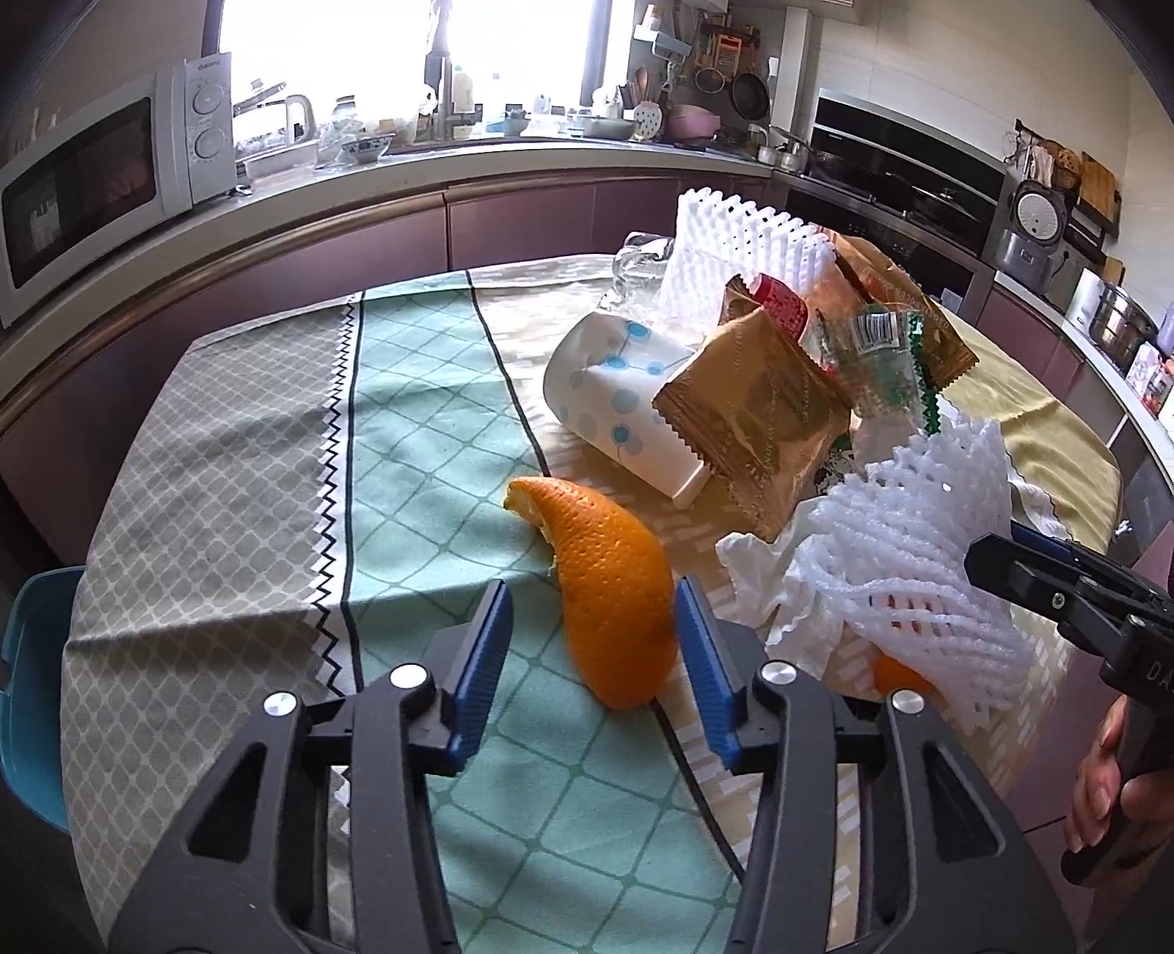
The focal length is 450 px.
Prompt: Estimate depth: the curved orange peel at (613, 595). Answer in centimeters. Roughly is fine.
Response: 12 centimeters.

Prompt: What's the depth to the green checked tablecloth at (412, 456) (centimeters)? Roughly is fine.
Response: 19 centimeters.

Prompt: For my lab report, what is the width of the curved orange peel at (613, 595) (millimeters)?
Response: 34 millimeters.

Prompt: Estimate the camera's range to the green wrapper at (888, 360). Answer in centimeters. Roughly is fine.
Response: 15 centimeters.

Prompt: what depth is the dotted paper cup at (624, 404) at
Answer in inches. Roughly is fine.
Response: 7 inches.

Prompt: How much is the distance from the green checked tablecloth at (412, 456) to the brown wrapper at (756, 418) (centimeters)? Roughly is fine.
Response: 14 centimeters.

